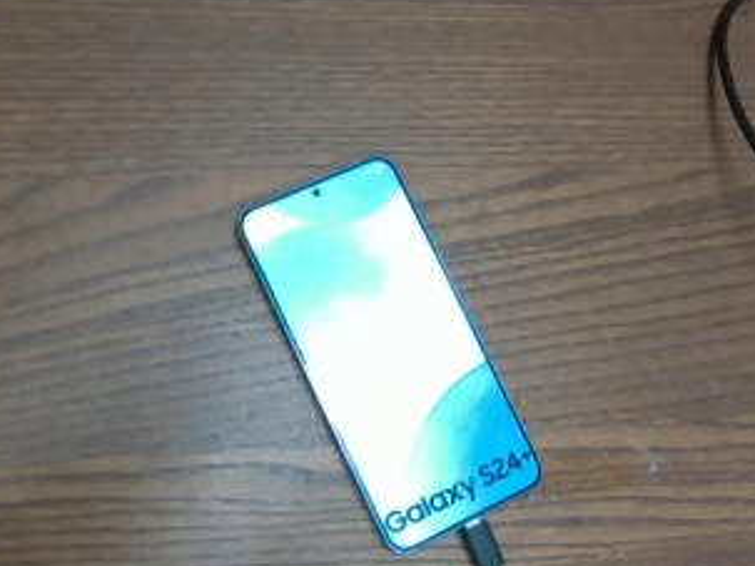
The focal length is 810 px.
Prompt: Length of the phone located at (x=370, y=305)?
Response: approx. 156 millimetres

